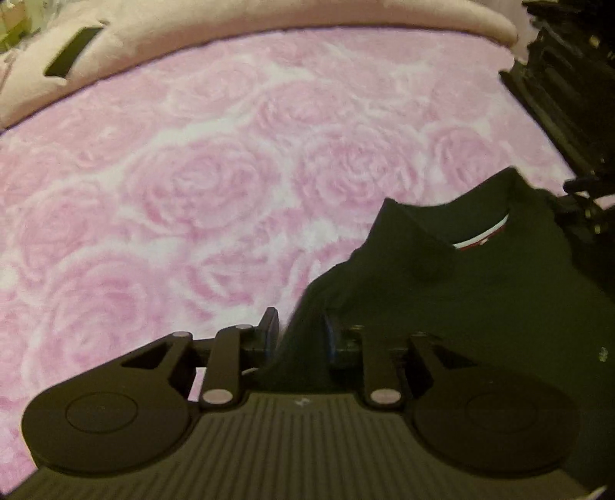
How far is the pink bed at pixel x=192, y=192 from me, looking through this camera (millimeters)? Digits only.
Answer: 202
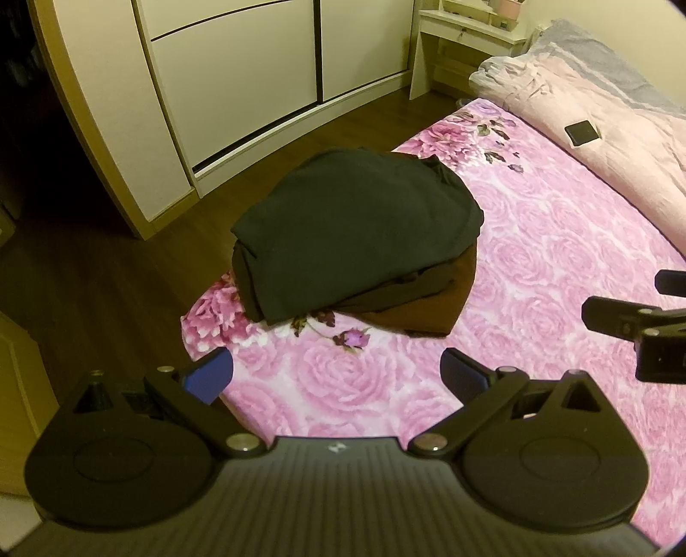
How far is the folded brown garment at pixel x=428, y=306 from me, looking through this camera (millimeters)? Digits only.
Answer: 452
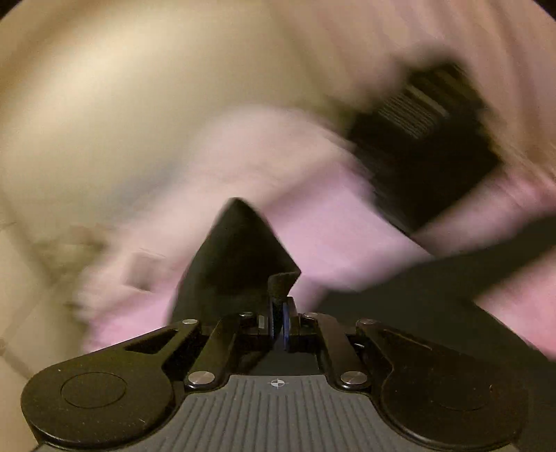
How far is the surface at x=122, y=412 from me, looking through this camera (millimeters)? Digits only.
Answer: 38
